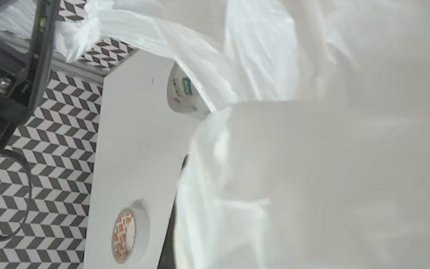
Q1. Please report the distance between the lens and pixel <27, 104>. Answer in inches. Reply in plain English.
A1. Maybe 9.1 inches.

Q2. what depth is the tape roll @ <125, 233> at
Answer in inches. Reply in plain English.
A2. 25.8 inches or so.

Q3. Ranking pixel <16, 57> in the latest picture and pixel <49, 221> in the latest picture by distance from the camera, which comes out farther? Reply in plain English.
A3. The farther one is pixel <49, 221> in the latest picture.

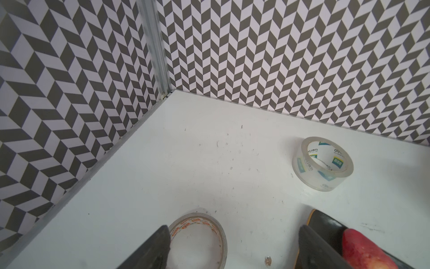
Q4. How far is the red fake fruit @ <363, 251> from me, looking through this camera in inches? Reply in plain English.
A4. 8.0 inches, roughly.

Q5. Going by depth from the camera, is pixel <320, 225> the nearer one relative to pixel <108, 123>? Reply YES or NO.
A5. YES.

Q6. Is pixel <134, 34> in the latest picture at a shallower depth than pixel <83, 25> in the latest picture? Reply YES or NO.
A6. NO.

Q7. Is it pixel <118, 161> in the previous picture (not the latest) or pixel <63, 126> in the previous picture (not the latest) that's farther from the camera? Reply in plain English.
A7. Pixel <63, 126> in the previous picture (not the latest) lies farther out.

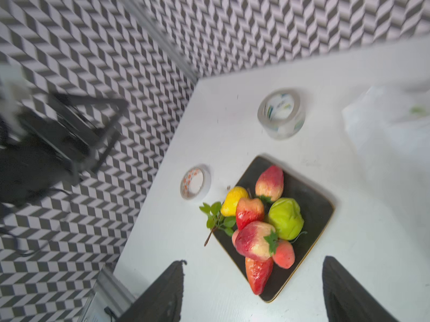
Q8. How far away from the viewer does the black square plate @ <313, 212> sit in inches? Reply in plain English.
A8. About 11.8 inches.

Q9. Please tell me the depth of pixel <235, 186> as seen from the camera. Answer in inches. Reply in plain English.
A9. Its depth is about 15.3 inches.

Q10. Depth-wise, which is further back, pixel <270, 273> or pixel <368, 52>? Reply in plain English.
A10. Pixel <368, 52> is more distant.

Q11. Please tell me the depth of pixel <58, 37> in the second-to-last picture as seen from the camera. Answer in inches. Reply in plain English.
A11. Roughly 8.9 inches.

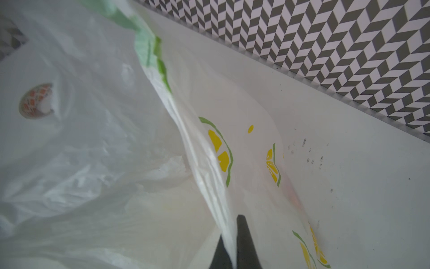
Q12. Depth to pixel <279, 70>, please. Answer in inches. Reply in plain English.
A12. Somewhere near 17.0 inches.

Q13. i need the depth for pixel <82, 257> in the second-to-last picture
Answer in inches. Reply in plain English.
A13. Its depth is about 22.8 inches.

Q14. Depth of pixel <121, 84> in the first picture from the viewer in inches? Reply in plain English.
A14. Close to 32.3 inches.

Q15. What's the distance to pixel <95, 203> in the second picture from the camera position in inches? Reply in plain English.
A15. Depth: 9.7 inches.

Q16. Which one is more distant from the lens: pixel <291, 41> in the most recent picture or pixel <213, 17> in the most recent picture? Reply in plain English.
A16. Pixel <213, 17> in the most recent picture is the farther one.

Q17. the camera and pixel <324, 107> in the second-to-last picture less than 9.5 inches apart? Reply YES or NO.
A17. NO.

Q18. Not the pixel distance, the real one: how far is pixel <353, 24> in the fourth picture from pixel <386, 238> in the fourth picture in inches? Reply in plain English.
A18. Somewhere around 15.9 inches.

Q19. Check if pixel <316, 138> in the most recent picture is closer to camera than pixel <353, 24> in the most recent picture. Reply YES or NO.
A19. NO.

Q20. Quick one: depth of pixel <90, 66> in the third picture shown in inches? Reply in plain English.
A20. I'd estimate 22.3 inches.

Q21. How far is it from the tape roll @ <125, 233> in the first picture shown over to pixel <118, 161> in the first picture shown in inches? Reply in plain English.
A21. About 6.1 inches.

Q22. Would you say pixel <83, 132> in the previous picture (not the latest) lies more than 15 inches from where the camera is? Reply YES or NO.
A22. NO.

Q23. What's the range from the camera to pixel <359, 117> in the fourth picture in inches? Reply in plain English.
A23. Its depth is about 15.7 inches.

